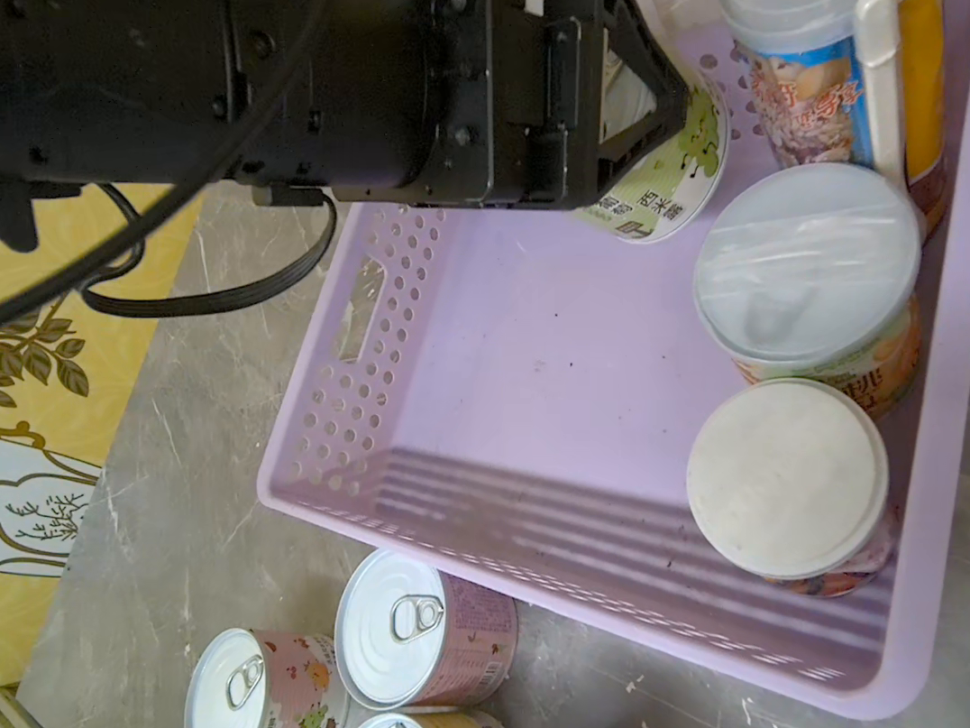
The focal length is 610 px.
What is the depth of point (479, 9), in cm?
16.2
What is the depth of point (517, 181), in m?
0.178
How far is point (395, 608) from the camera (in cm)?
31.1
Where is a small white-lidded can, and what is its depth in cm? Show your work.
Location: (427, 633)
Endpoints: (338, 612), (504, 677)
Span in the image = √((504 - 338)² + (677 - 612)²) = 178 px
Physical span ≈ 9.4 cm
Depth = focal length · physical span / span in the image = 610 · 9.4 / 178 = 32.2 cm
